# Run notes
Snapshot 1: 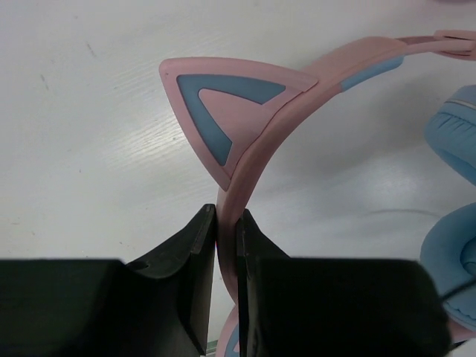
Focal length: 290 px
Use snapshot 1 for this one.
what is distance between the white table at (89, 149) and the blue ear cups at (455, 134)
13.1 inches.

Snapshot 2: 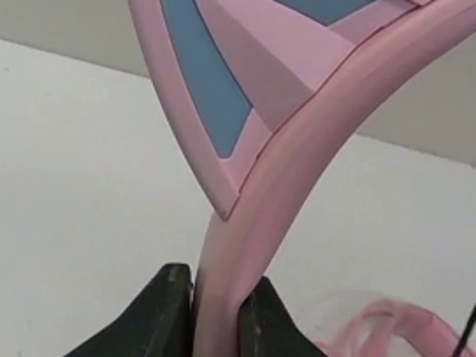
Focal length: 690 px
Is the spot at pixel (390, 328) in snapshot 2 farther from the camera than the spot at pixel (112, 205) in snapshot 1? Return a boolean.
True

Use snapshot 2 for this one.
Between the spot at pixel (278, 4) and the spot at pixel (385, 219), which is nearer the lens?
The spot at pixel (278, 4).

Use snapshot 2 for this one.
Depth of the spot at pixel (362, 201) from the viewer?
29.8 inches.

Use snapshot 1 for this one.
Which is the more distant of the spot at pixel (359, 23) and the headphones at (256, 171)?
The spot at pixel (359, 23).

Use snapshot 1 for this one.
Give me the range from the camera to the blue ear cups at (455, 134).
5.5 inches.

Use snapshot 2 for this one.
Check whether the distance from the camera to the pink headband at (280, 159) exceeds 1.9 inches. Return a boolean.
True

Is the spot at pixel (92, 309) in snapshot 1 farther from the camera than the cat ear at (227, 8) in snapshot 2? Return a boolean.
False

